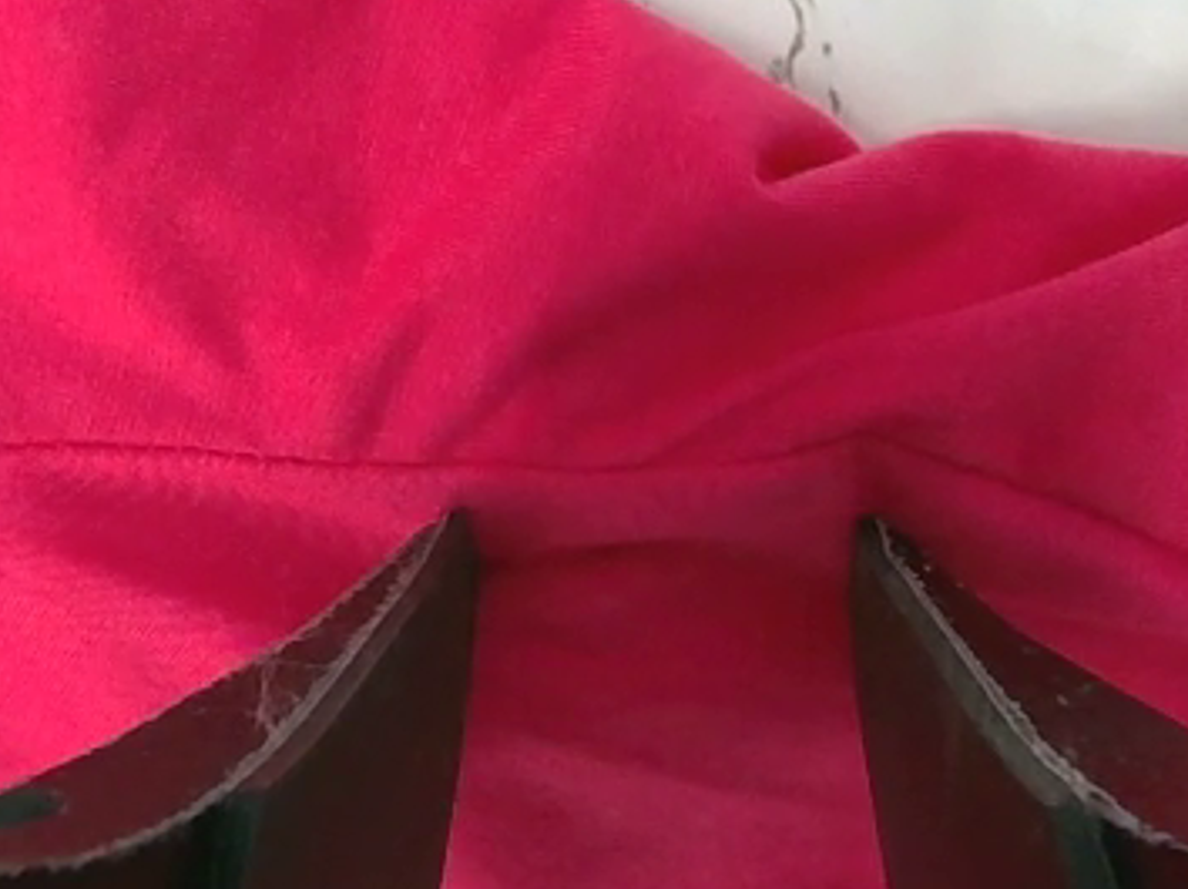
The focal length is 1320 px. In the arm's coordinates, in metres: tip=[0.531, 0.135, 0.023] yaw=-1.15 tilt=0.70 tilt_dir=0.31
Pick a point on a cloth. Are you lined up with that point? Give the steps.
Cloth: pixel (112, 236)
Where the gripper would land if lowered straight down: (658, 558)
Gap right in the image ≈ -0.057 m
Gap up in the image ≈ 0.037 m
Image right, in the arm's axes = (cos(yaw), sin(yaw)) = (cos(-1.15), sin(-1.15)) = (0.408, -0.913)
Image up, in the arm's axes = (-sin(yaw), cos(yaw)) = (0.913, 0.408)
Move = gap right × image right + gap up × image up = -0.057 × (0.408, -0.913) + 0.037 × (0.913, 0.408) = (0.011, 0.067) m
Goal = tip + move = (0.531, 0.135) + (0.011, 0.067) = (0.542, 0.202) m
Distance to move = √(0.011² + 0.067²) = 0.068 m
Lined up (within 0.02 m)? 0.068 ≥ 0.02, so no
